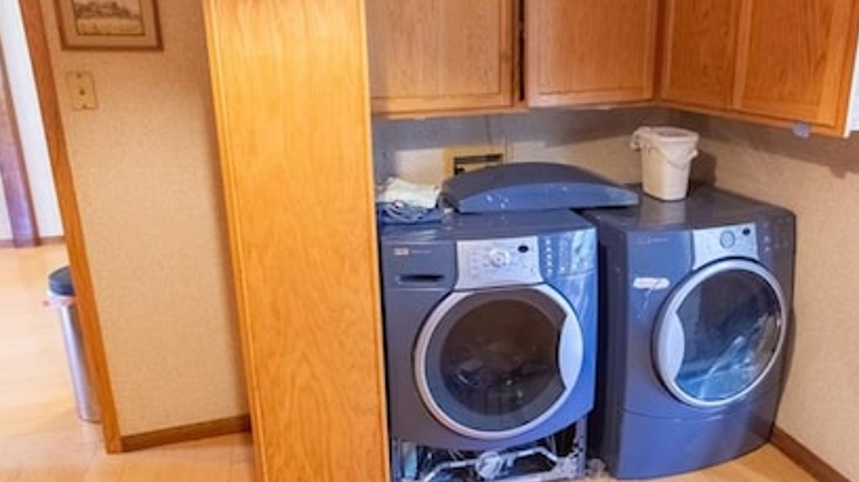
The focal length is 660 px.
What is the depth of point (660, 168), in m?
2.215
